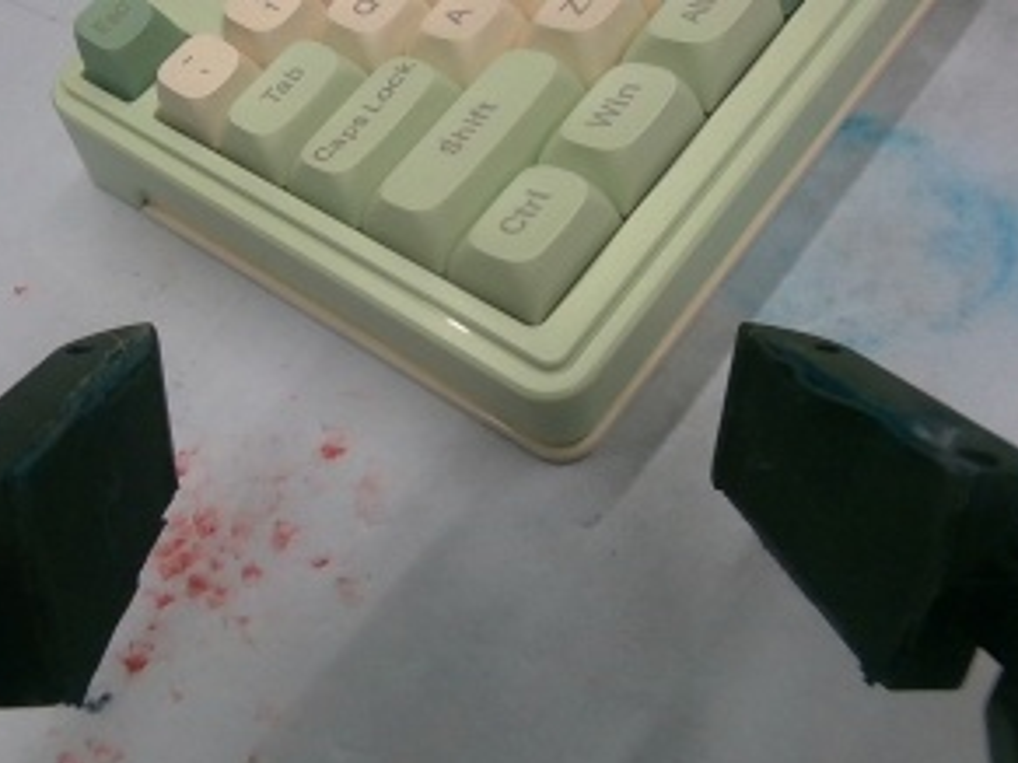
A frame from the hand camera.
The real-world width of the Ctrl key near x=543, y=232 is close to 2.2 cm.
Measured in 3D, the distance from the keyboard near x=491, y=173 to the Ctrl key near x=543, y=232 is 1.6 cm.
